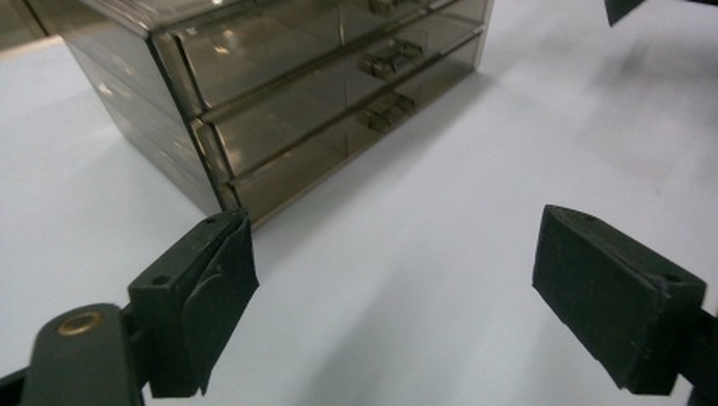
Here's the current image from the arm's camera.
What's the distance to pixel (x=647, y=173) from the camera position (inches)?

approximately 8.6 in

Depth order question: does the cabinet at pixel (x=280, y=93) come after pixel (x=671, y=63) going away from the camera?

nope

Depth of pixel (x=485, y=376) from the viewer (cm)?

approximately 14.3 cm

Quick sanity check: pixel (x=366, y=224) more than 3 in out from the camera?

yep

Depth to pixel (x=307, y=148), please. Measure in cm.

approximately 19.2 cm

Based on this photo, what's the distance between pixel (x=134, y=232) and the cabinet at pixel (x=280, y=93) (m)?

approximately 0.110 m

